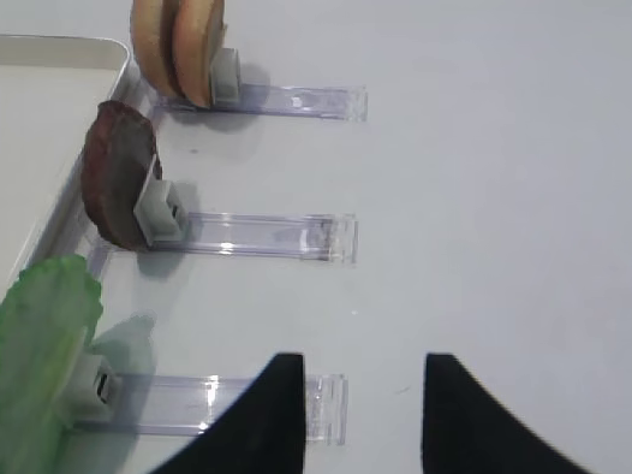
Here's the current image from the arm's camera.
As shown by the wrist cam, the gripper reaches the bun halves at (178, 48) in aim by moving up.
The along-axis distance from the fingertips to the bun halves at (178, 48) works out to 348 millimeters.
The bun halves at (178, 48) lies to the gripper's left.
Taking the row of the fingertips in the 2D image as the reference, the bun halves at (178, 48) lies above it.
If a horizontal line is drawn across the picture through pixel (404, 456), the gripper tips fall above it.
